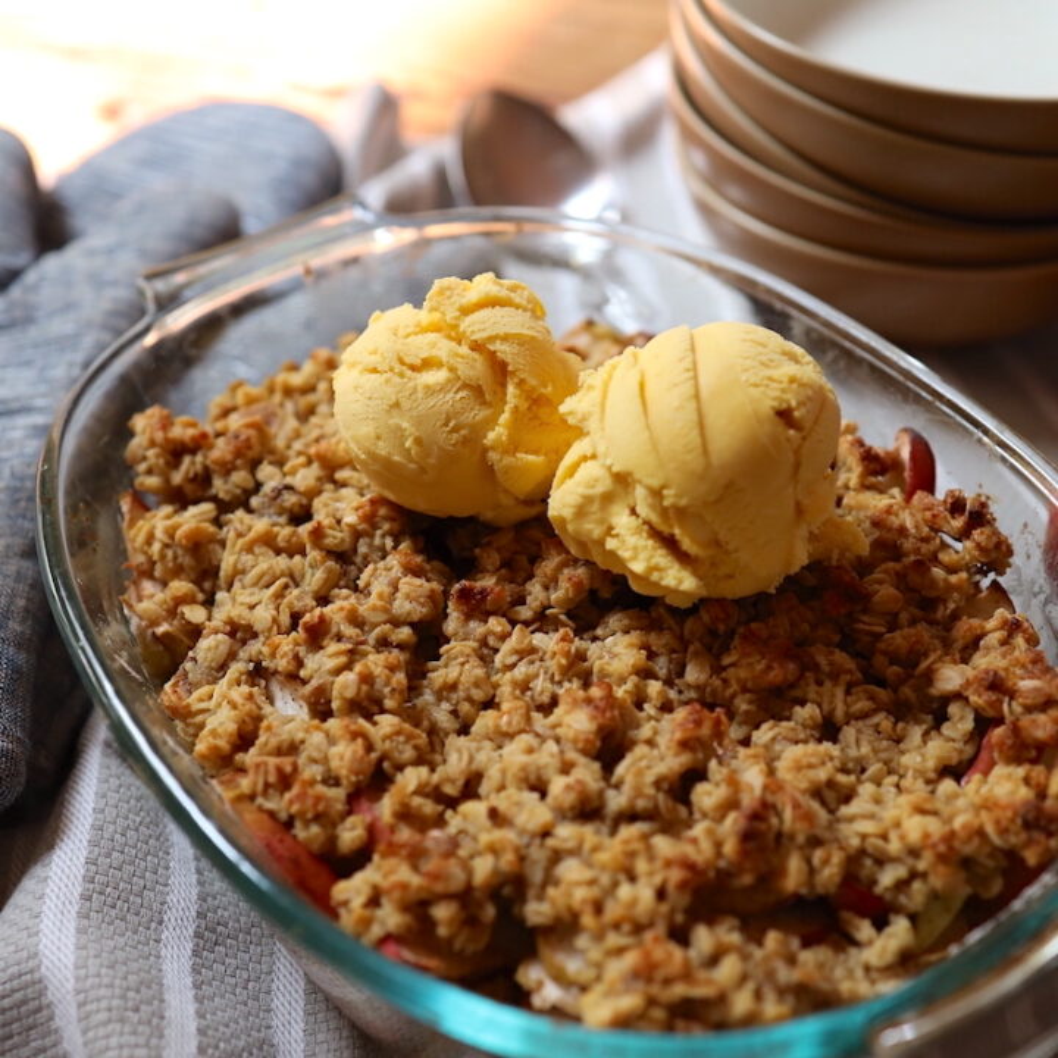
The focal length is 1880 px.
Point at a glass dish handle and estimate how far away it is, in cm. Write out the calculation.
Location: (252, 252)
Opposite edges: (146, 296), (372, 210)
Size in the image = √((372 - 146)² + (296 - 210)²) = 242 px
Actual size ≈ 6.2 cm
Depth = focal length · actual size / size in the image = 1880 · 6.2 / 242 = 48.2 cm
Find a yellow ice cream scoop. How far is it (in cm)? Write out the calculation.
Location: (698, 462)
Opposite edges: (572, 550), (822, 376)
Size in the image = √((822 - 572)² + (550 - 376)²) = 305 px
Actual size ≈ 6.1 cm
Depth = focal length · actual size / size in the image = 1880 · 6.1 / 305 = 37.6 cm
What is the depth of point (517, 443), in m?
0.395
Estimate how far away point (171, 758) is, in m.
0.367
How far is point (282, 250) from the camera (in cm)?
48.3
